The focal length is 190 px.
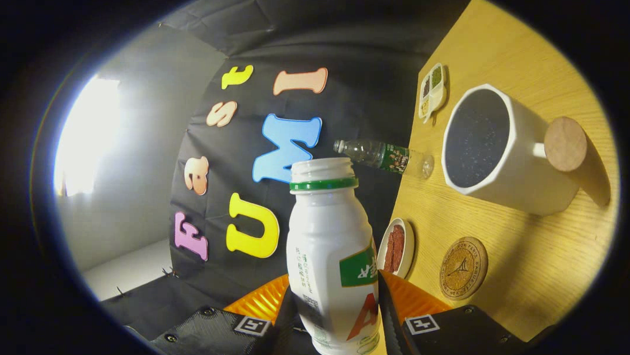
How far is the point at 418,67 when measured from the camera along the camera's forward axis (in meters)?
0.661

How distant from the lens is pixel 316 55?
31.32 inches

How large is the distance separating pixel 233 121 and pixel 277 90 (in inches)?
11.84

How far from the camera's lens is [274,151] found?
0.873m

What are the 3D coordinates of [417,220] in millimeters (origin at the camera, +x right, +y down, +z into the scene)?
(208, 98, 343)

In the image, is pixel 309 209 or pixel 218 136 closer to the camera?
pixel 309 209

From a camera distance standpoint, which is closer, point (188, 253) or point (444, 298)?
point (444, 298)

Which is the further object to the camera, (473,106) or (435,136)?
(435,136)

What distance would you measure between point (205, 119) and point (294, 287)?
1253 millimetres

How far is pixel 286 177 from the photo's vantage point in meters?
0.846

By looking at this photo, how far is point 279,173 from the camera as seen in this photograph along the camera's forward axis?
856mm

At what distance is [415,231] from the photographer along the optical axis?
33.1cm

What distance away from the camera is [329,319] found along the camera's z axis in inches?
3.26

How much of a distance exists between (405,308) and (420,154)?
34.6cm

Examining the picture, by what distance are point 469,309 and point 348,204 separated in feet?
0.295

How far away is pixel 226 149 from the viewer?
0.957 meters

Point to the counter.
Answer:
(525, 265)

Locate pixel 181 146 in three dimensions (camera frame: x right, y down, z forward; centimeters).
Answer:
(-93.5, -27.3, 109.1)
